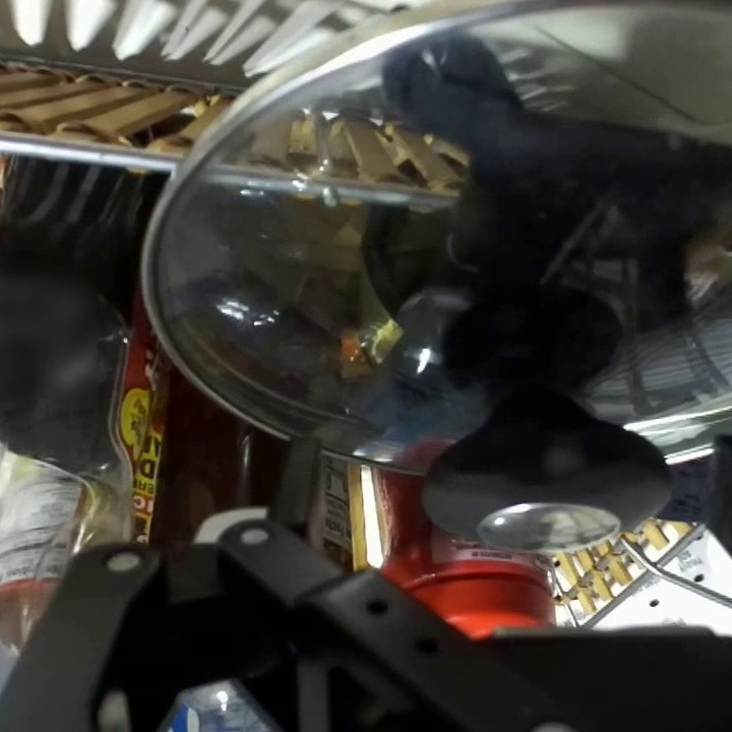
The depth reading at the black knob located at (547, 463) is 5.9 in.
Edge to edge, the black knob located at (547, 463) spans 1.6 in.
